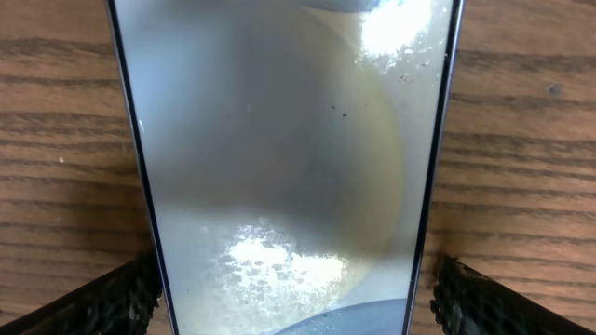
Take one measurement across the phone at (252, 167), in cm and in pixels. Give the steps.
Physical size ≈ 8.2 cm
Opposite edges: (139, 167), (434, 167)
Size in pixels = 434 − 139 = 295 px
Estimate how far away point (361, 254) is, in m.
0.092
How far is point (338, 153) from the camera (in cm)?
8.1
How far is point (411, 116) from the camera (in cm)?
7.8
